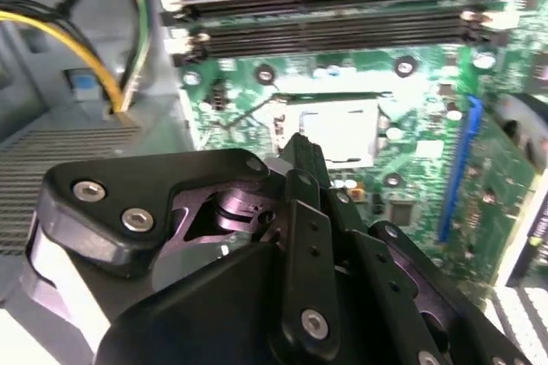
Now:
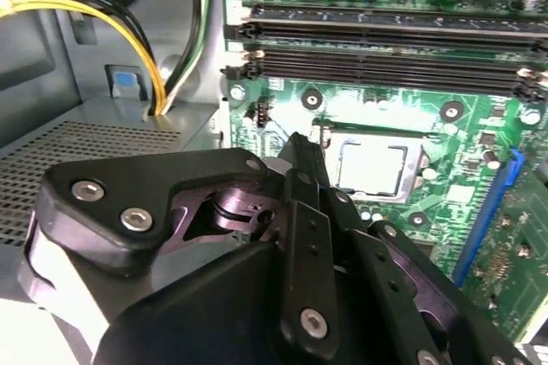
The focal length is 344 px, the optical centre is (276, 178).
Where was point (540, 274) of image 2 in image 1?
[503, 217]
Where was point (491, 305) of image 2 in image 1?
[468, 255]
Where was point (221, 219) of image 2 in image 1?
moved
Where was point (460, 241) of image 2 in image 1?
[438, 196]
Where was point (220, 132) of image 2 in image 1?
[185, 121]
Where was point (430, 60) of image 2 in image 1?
[372, 17]
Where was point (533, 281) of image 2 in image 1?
[499, 225]
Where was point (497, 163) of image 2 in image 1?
[458, 113]
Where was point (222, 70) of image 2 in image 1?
[170, 59]
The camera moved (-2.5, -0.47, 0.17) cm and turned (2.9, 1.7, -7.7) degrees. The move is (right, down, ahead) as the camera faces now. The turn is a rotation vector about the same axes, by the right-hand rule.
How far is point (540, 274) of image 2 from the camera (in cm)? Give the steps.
Same point in image 1: (503, 217)
Lens distortion: small
Corrected for the turn = (503, 217) rotated by (-2.9, -1.7, 7.7) degrees = (482, 263)
Parallax in x = 482 - 540 = -58 px
Pixels from centre = 482 - 276 = 206 px
Depth = (focal length * move right - pixels from centre * move ahead) / parallax = (344 * (-2.5) - 206 * 0.17) / (-58) = (-860 - 35.02) / (-58) = -895.02 / (-58) = 15.4 cm
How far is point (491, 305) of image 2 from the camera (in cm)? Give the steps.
Same point in image 1: (468, 255)
Lens distortion: small
Corrected for the turn = (468, 255) rotated by (-2.9, -1.7, 7.7) degrees = (444, 297)
Parallax in x = 444 - 491 = -47 px
Pixels from centre = 444 - 276 = 168 px
Depth = (focal length * move right - pixels from centre * move ahead) / parallax = (344 * (-2.5) - 168 * 0.17) / (-47) = (-860 - 28.56) / (-47) = -888.56 / (-47) = 18.9 cm
